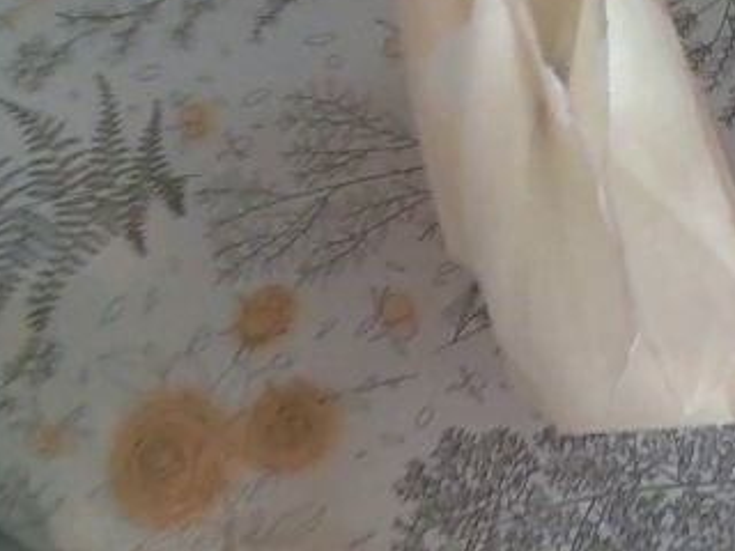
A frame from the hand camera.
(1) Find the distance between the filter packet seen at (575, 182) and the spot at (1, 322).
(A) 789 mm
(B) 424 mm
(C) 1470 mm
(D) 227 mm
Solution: D
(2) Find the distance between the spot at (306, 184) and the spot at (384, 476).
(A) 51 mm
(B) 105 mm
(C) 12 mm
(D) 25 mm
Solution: B
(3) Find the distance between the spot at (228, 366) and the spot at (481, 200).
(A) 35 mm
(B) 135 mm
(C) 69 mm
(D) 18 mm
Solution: B
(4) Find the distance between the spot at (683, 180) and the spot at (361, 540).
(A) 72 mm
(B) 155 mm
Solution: B
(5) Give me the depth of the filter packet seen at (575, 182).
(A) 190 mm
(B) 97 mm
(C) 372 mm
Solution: A
